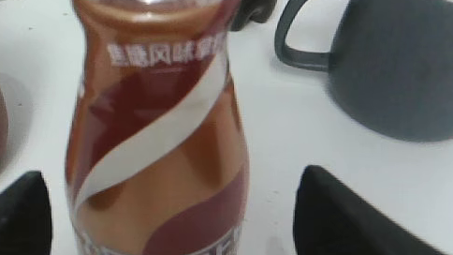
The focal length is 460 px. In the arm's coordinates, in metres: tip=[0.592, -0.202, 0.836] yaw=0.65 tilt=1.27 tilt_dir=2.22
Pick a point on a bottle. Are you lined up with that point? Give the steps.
Bottle: pixel (156, 154)
Where the gripper would land if lowered straight down: (176, 207)
Gap right in the image ~ -0.005 m
Gap up in the image ~ -0.001 m
Image right, in the arm's axes = (cos(yaw), sin(yaw)) = (cos(0.65), sin(0.65)) = (0.796, 0.605)
Image up, in the arm's axes = (-sin(yaw), cos(yaw)) = (-0.605, 0.796)
Move = gap right * image right + gap up * image up = -0.005 * (0.796, 0.605) + (-0.001) * (-0.605, 0.796) = (-0.003, -0.004) m
Goal = tip + move = (0.592, -0.202) + (-0.003, -0.004) = (0.589, -0.206) m
Length of the move = sqrt((-0.003)**2 + (-0.004)**2) = 0.005 m
Lined up (within 0.02 m)? 0.005 < 0.02, so yes
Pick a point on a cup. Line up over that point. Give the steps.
Cup: pixel (400, 63)
Where the gripper would land if lowered straight down: (176, 207)
Gap right in the image ~ 0.107 m
Gap up in the image ~ 0.100 m
Image right, in the arm's axes = (cos(yaw), sin(yaw)) = (cos(0.65), sin(0.65)) = (0.796, 0.605)
Image up, in the arm's axes = (-sin(yaw), cos(yaw)) = (-0.605, 0.796)
Move = gap right * image right + gap up * image up = 0.107 * (0.796, 0.605) + 0.100 * (-0.605, 0.796) = (0.025, 0.144) m
Goal = tip + move = (0.592, -0.202) + (0.025, 0.144) = (0.617, -0.058) m
Length of the move = sqrt(0.025**2 + 0.144**2) = 0.146 m
Already lined up (within 0.02 m)? 0.146 >= 0.02, so no
